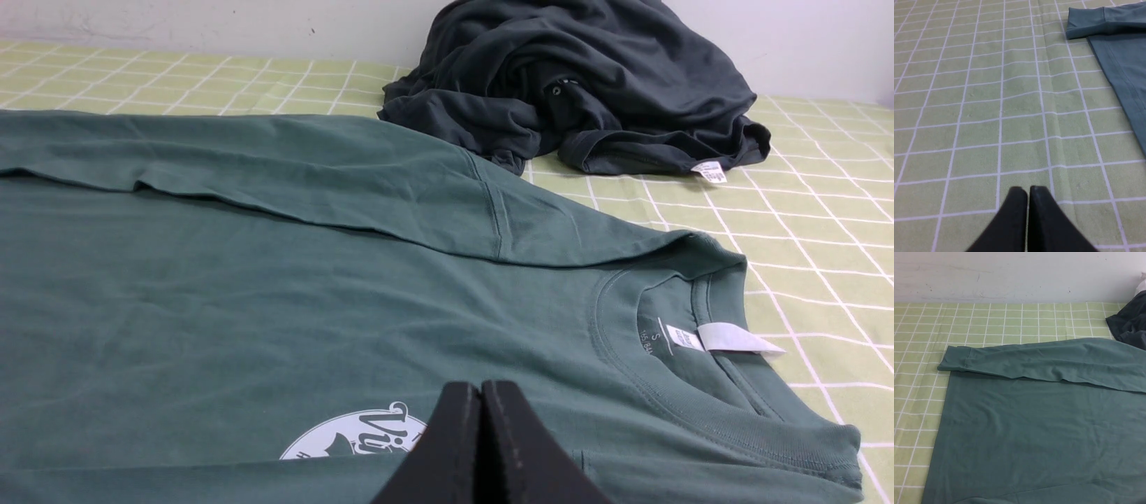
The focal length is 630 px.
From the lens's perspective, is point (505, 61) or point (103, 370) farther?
point (505, 61)

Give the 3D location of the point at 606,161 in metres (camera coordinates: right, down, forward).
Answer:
(0.130, -0.090, 0.563)

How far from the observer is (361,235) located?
0.455m

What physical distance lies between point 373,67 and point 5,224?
44.0 cm

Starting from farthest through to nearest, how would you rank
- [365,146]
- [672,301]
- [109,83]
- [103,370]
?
[109,83] > [365,146] > [672,301] > [103,370]

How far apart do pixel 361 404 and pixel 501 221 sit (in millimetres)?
204

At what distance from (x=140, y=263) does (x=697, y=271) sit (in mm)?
373

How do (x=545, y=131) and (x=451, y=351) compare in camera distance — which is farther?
(x=545, y=131)

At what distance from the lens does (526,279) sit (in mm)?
426

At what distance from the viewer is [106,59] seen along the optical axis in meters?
0.714

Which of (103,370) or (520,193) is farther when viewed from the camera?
(520,193)

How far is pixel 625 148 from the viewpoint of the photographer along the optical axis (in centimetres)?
55.4

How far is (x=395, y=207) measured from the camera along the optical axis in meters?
0.491

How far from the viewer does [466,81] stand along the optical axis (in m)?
0.551

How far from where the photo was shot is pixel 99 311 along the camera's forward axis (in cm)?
36.7

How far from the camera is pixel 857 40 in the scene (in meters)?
0.741

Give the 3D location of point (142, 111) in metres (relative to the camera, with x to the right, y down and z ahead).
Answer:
(-0.301, -0.144, 0.602)

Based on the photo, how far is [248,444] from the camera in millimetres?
300

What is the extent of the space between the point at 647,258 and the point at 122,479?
347mm

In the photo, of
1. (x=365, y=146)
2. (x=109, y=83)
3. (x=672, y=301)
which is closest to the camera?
(x=672, y=301)

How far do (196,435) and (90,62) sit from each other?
0.576m

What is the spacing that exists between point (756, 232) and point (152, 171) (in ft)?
1.545

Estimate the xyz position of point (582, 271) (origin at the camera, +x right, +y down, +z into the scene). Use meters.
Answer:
(0.084, 0.005, 0.439)
